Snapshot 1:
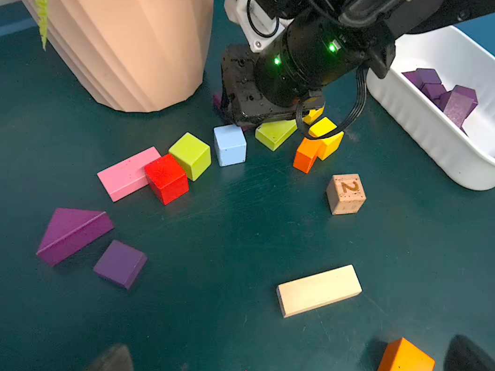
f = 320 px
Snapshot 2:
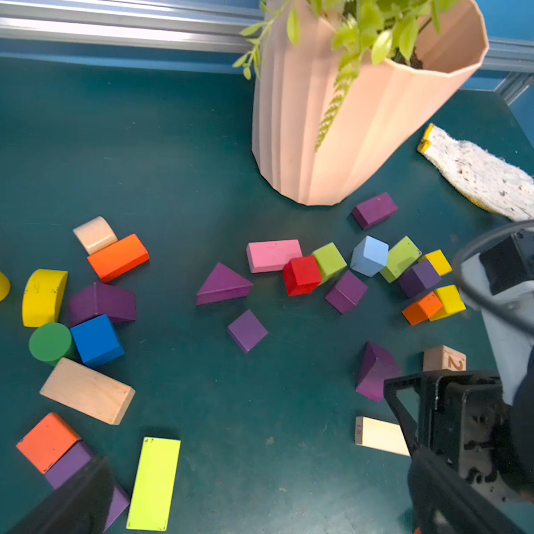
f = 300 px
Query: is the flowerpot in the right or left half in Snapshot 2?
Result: Right
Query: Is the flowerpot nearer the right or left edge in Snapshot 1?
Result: Left
